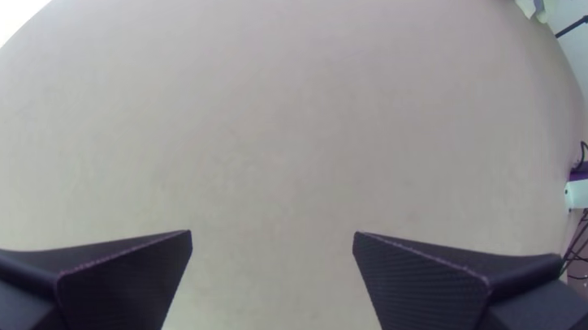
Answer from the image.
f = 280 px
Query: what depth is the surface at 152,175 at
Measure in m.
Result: 0.219 meters
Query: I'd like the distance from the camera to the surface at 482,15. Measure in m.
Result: 0.316 meters
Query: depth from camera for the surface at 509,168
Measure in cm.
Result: 28.4 centimeters
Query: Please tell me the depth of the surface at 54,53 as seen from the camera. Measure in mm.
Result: 213 millimeters
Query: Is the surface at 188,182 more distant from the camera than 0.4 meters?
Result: nope
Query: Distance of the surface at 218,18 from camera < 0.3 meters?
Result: yep
